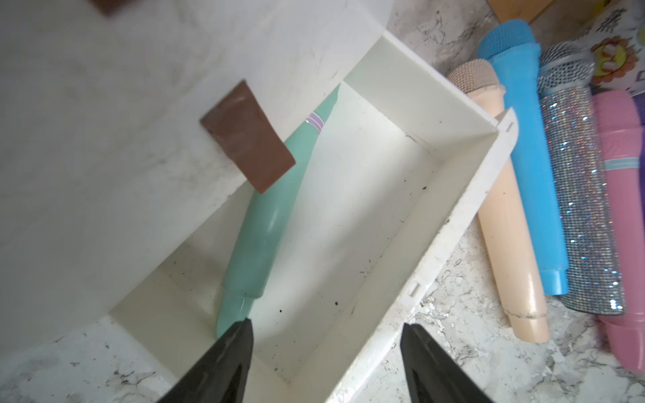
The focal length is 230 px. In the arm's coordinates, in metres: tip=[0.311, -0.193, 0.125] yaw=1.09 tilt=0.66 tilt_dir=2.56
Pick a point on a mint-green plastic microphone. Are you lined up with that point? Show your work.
Mint-green plastic microphone: pixel (261, 223)
Going straight down, the gripper lands at: (317, 290)
Gap right in the image ≈ -0.041 m
Gap up in the image ≈ 0.051 m
Image right, in the arm's axes = (cos(yaw), sin(yaw)) = (cos(1.09), sin(1.09)) = (0.462, 0.887)
Image up, in the arm's axes = (-sin(yaw), cos(yaw)) = (-0.887, 0.462)
Move = gap right × image right + gap up × image up = -0.041 × (0.462, 0.887) + 0.051 × (-0.887, 0.462) = (-0.064, -0.013) m
Goal = tip + move = (0.311, -0.193) + (-0.064, -0.013) = (0.247, -0.206) m
Length of the move = √((-0.064)² + (-0.013)²) = 0.065 m
Lined up (within 0.02 m)? 0.065 ≥ 0.02, so no
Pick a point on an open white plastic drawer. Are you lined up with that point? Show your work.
Open white plastic drawer: pixel (464, 223)
Going straight down, the gripper lands at: (317, 290)
Gap right in the image ≈ 0.084 m
Gap up in the image ≈ 0.047 m
Image right, in the arm's axes = (cos(yaw), sin(yaw)) = (cos(1.09), sin(1.09)) = (0.462, 0.887)
Image up, in the arm's axes = (-sin(yaw), cos(yaw)) = (-0.887, 0.462)
Move = gap right × image right + gap up × image up = 0.084 × (0.462, 0.887) + 0.047 × (-0.887, 0.462) = (-0.003, 0.096) m
Goal = tip + move = (0.311, -0.193) + (-0.003, 0.096) = (0.308, -0.097) m
Length of the move = √((-0.003)² + 0.096²) = 0.096 m
Lined up (within 0.02 m)? 0.096 ≥ 0.02, so no
